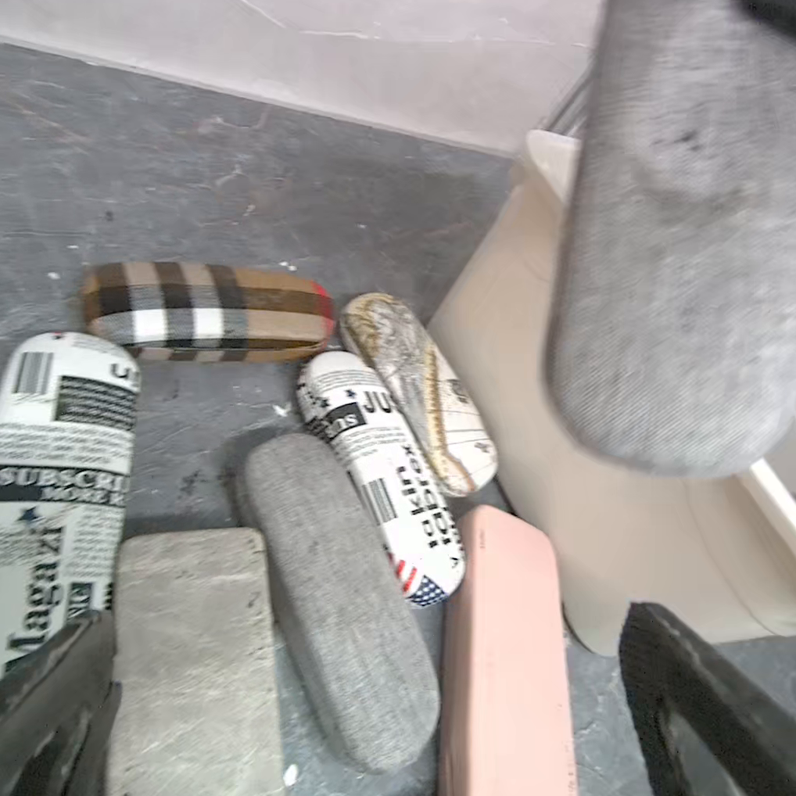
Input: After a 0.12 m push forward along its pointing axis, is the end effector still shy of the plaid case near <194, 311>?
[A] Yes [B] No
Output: [A] Yes
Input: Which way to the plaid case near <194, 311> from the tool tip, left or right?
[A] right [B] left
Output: [B] left
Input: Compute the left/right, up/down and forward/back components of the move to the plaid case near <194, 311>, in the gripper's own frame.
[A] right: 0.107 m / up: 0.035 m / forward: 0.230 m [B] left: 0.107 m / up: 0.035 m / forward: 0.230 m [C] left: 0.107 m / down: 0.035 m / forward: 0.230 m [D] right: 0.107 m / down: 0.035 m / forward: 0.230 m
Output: [C] left: 0.107 m / down: 0.035 m / forward: 0.230 m
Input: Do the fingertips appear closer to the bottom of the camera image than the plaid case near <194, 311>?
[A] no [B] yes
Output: [B] yes
